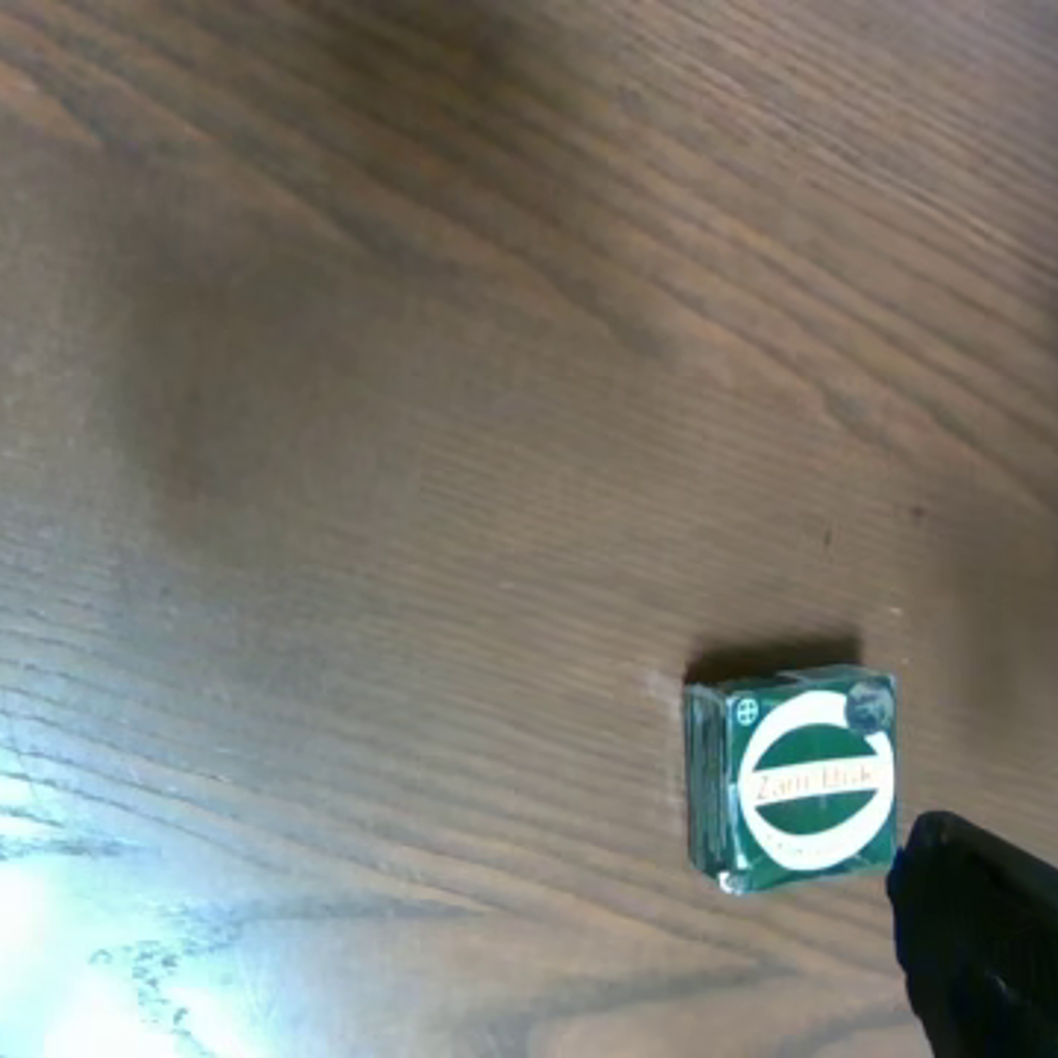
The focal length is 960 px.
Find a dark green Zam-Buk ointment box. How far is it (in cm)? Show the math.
Position in the image: (794, 730)
Opposite edges: (687, 783), (896, 774)
Apparent span = sqrt((896 - 687)^2 + (783 - 774)^2) = 209 px
Physical span ≈ 6.5 cm
Depth = focal length * physical span / apparent span = 960 * 6.5 / 209 = 29.9 cm
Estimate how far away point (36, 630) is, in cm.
25.2
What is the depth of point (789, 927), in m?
0.322
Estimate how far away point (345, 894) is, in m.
0.277
